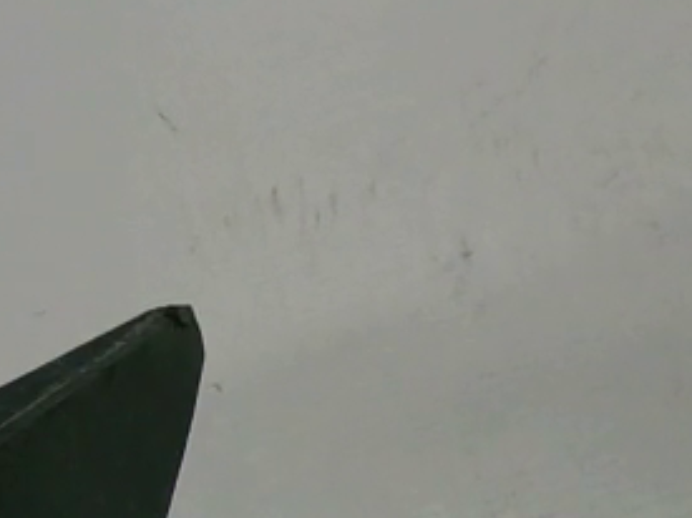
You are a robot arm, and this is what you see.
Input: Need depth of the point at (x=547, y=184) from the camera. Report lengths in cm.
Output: 35.1cm.
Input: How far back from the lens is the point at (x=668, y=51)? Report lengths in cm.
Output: 36.8cm.
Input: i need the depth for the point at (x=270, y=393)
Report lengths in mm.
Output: 336mm.
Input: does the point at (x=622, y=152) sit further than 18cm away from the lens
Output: Yes.
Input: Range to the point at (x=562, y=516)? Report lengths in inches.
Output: 11.8in.
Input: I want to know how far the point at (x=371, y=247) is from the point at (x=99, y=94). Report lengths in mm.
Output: 134mm.
